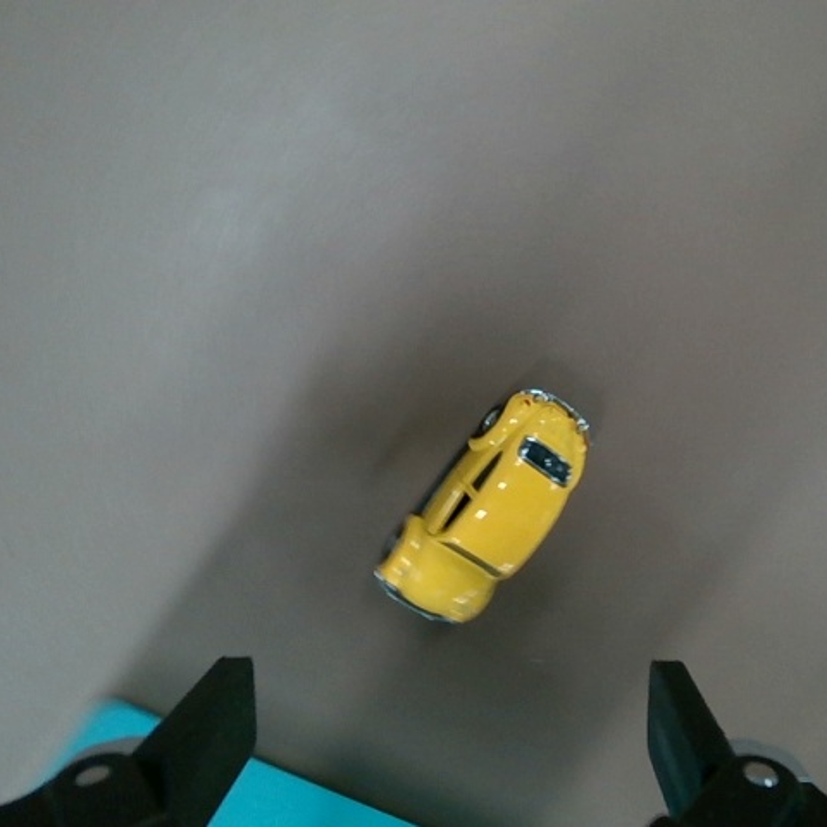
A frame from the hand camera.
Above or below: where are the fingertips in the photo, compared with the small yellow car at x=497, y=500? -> The fingertips appear below the small yellow car at x=497, y=500 in the photo.
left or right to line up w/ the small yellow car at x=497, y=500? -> I'd say right.
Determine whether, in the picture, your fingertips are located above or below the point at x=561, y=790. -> In the picture, the fingertips are above the point at x=561, y=790.
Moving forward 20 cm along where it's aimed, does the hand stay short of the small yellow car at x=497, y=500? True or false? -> False.
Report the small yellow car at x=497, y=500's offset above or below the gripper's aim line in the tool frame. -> Shift 2.2 cm up.
